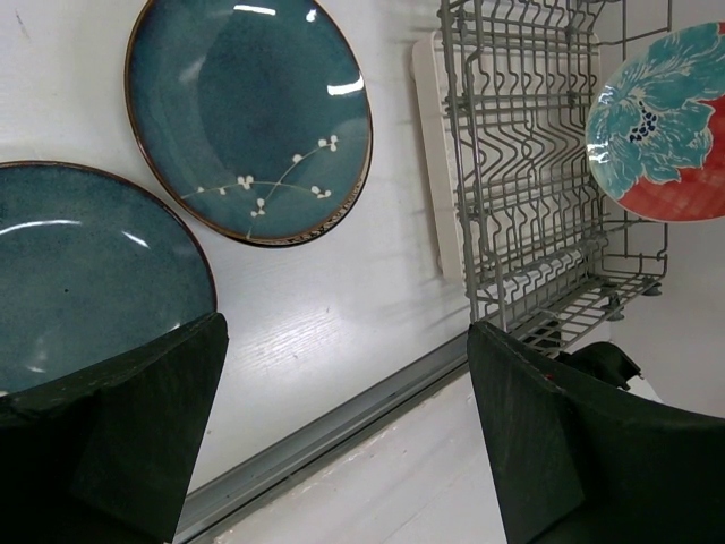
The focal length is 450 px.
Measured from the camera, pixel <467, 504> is 25.7 inches away.
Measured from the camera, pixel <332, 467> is 18.8 inches away.
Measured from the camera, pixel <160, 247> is 13.3 inches away.
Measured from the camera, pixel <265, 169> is 15.2 inches away.
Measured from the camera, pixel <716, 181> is 19.4 inches away.
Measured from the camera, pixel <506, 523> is 4.3 inches away.
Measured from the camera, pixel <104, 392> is 3.2 inches away.
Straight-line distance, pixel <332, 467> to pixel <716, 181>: 20.9 inches.
